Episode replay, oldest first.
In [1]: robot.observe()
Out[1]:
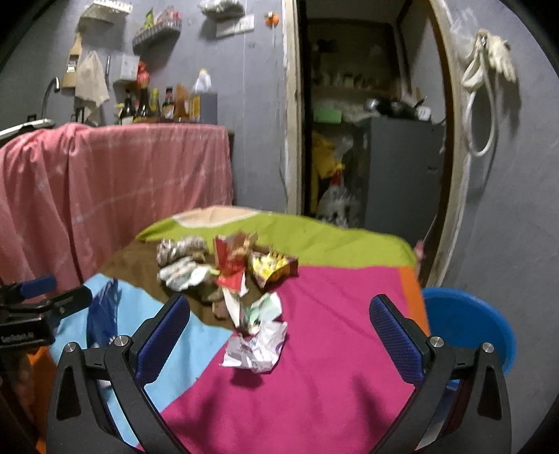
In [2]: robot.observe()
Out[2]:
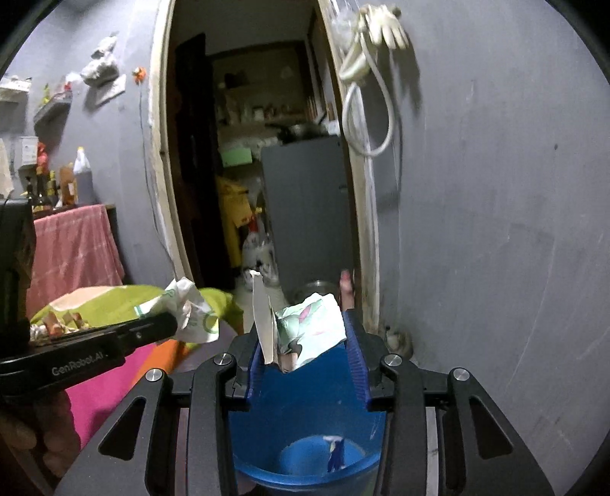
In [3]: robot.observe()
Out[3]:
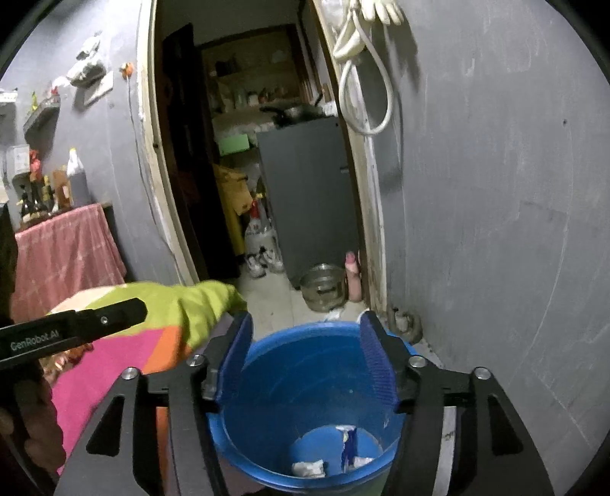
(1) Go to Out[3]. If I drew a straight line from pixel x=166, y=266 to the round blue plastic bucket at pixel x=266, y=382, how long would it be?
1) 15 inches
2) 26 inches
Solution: 2
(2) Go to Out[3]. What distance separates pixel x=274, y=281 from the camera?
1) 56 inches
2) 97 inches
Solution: 1
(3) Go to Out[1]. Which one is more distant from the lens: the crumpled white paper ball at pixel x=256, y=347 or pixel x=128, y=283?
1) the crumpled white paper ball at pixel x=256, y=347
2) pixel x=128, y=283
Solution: 2
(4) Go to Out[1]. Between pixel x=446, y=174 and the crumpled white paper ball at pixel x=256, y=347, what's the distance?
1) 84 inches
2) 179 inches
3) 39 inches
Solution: 3
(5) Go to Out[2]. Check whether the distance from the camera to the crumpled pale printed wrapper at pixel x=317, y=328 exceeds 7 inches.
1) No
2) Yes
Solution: 1
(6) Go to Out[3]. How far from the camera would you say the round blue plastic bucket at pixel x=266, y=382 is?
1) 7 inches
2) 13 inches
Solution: 2
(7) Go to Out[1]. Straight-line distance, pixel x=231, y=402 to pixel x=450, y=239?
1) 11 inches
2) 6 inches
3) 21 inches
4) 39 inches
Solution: 4
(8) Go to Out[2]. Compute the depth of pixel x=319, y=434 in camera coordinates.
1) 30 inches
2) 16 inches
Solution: 2
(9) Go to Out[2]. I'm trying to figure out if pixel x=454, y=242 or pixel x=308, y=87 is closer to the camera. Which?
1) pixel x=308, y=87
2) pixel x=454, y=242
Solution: 2
